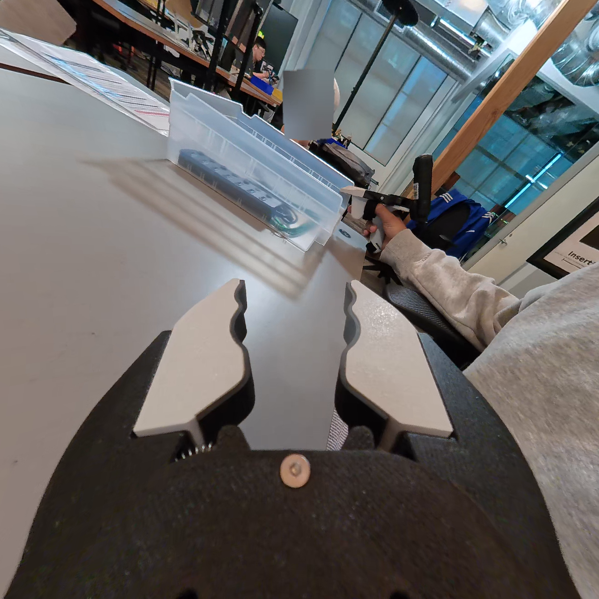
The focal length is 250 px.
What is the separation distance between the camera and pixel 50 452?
4.52 inches

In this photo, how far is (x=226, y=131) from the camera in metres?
0.344

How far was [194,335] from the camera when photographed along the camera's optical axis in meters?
0.089

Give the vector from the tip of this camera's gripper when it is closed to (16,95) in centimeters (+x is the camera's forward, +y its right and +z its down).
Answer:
(16.5, -34.7, -24.2)

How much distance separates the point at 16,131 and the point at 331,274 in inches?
15.56

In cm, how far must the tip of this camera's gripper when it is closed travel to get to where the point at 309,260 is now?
25.7

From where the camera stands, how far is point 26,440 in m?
0.113

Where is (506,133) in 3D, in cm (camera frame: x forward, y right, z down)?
(455.2, 374.9, -299.8)

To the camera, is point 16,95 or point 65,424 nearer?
point 65,424

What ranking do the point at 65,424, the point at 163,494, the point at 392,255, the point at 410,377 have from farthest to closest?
1. the point at 392,255
2. the point at 65,424
3. the point at 410,377
4. the point at 163,494

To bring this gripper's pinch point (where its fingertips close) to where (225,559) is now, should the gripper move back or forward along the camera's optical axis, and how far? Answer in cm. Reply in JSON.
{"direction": "back", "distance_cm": 10.5}

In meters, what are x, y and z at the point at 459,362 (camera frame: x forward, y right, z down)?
(0.406, 0.258, 0.101)

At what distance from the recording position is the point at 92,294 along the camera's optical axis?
0.178 m

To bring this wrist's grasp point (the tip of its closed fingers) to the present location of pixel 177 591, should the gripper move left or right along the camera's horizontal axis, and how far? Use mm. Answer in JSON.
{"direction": "left", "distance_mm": 16}

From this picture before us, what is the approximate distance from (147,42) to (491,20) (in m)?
4.551

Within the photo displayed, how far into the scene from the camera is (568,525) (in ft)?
0.517

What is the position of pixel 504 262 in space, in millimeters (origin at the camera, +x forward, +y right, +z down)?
(3078, 2508, -457)

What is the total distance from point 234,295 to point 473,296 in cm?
45.8

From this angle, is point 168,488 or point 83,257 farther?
point 83,257

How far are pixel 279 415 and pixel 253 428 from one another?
2.2 centimetres

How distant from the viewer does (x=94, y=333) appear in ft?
0.526

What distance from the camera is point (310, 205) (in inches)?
14.57

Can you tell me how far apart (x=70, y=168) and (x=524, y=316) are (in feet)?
1.734

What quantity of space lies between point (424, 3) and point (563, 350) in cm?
578.3

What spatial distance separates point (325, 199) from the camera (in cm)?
35.8

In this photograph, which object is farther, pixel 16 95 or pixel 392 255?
pixel 392 255

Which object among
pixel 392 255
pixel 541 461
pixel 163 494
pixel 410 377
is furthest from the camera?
pixel 392 255
